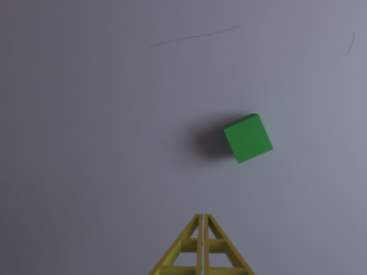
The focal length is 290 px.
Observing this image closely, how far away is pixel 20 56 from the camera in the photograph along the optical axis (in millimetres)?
239

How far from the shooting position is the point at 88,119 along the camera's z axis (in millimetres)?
240

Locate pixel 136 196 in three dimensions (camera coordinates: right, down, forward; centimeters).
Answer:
(-4.0, 5.0, 24.5)

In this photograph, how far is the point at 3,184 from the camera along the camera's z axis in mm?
254

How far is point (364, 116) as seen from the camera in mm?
222

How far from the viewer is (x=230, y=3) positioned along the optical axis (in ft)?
0.721

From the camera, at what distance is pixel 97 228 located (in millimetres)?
252

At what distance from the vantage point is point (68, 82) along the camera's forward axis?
0.238 metres

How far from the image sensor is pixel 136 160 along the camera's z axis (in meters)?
0.241

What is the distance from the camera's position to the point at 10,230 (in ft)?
0.849
